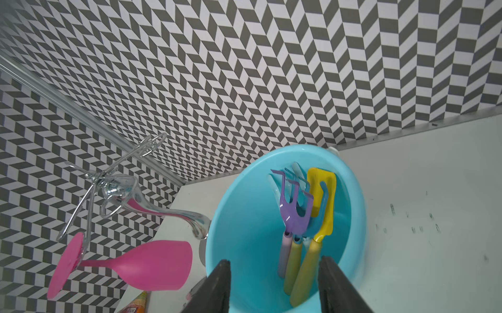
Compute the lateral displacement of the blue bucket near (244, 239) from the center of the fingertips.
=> Left by 1.5 inches.
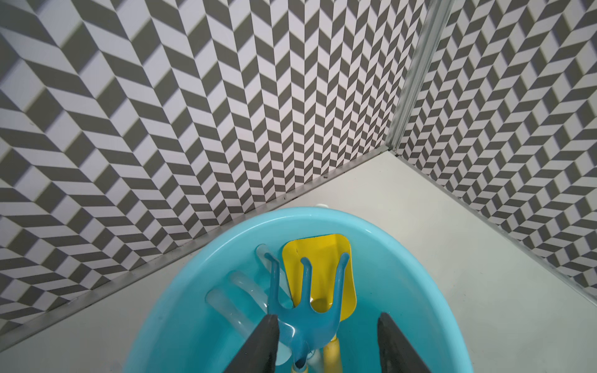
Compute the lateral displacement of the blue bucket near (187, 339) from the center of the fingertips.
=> Left by 3.7 inches.
